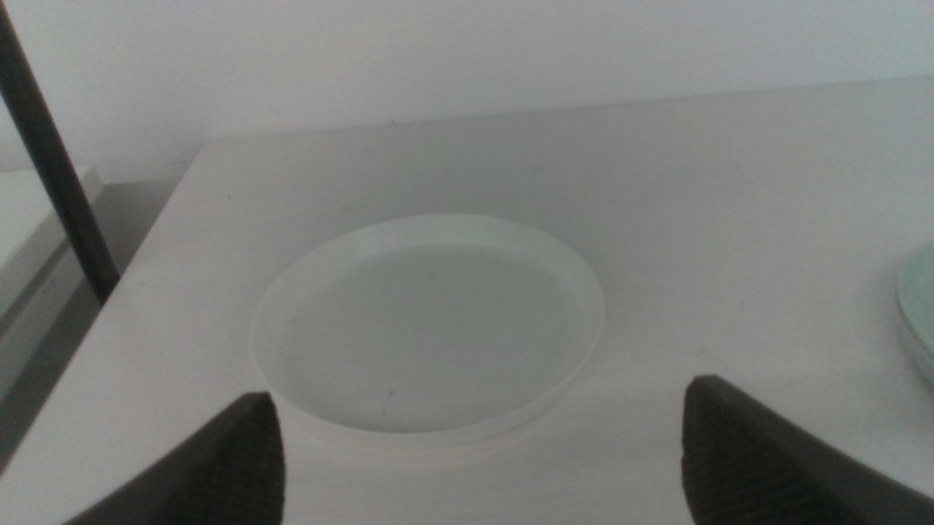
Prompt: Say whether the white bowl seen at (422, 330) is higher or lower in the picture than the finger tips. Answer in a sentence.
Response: The white bowl seen at (422, 330) is higher in the picture.

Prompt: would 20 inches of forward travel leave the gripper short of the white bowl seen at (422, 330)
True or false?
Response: False

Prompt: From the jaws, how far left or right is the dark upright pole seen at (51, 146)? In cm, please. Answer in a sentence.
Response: The side offset from the fingertips to the dark upright pole seen at (51, 146) works out to 24.2 centimeters to the left.

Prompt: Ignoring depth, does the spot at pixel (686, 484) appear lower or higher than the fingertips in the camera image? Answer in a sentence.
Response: The spot at pixel (686, 484) is lower in the camera image.

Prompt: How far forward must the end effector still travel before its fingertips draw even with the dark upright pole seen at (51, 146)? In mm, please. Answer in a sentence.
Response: Along the tool axis, the dark upright pole seen at (51, 146) sits beyond the tool tip by 284 millimeters.

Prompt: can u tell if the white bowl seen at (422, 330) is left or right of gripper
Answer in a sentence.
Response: To reach the white bowl seen at (422, 330), the hand has to go left.

